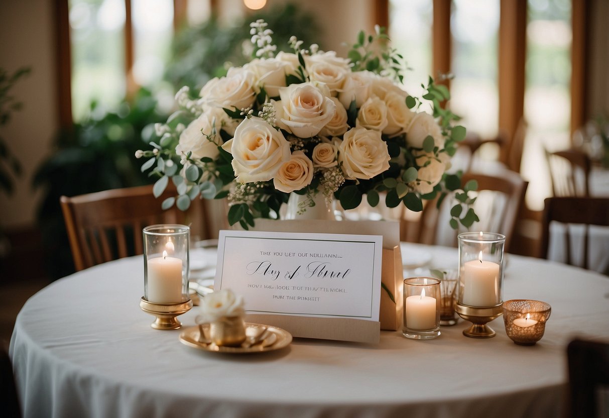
Q1. The pillar candle at (164, 280): how long in m? Tell me briefly.
A1. The physical length of the pillar candle at (164, 280) comes to roughly 0.08 meters.

Q2. The gold tray: how long in m? Tell me briefly.
A2. The physical length of the gold tray comes to roughly 0.16 meters.

Q3. The glass hurricane candle holder at (480, 281): how long in m? Tell me briefly.
A3. The physical length of the glass hurricane candle holder at (480, 281) comes to roughly 0.16 meters.

